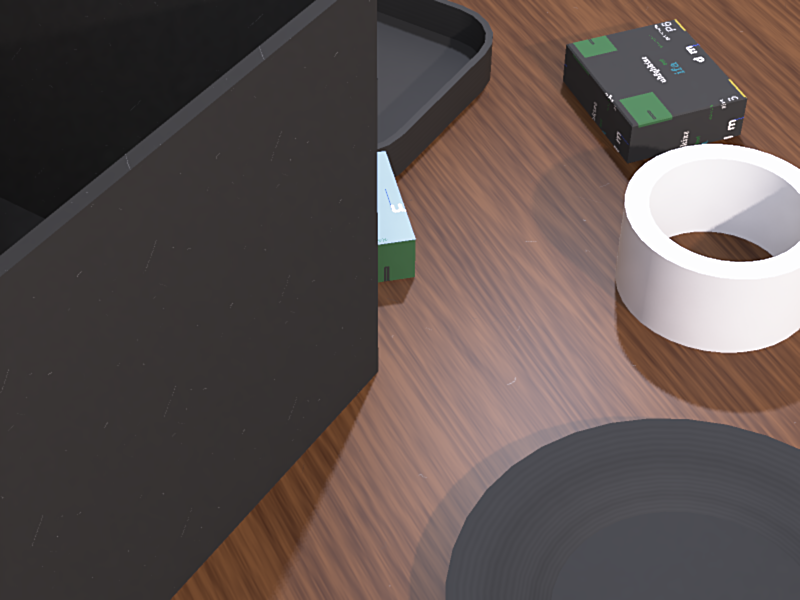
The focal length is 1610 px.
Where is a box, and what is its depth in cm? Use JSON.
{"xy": [653, 90], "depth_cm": 87.2}
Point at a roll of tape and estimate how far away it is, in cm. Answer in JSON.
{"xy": [701, 285], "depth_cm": 74.0}
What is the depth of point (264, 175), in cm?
59.1
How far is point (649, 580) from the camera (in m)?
0.67
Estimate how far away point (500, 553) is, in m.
0.66
